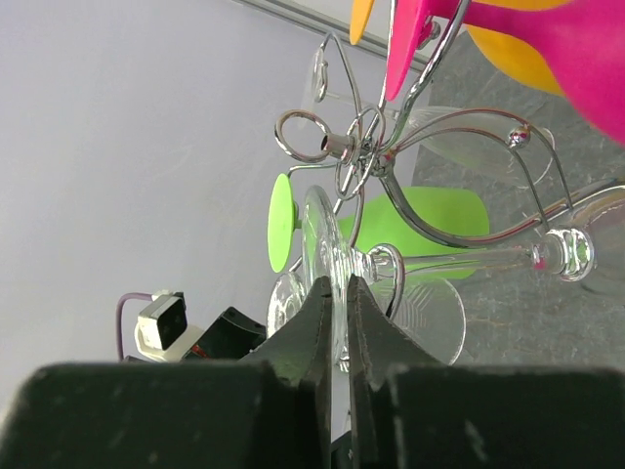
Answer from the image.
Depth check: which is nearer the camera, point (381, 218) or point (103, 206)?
Point (381, 218).
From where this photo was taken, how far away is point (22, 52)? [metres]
About 0.761 meters.
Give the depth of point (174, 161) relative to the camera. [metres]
About 0.827 meters.
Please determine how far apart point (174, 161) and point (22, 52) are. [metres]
About 0.298 meters.
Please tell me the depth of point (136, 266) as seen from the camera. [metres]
About 0.813 meters.
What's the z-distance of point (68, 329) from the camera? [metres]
About 0.787 meters.
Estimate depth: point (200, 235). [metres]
About 0.841 meters.
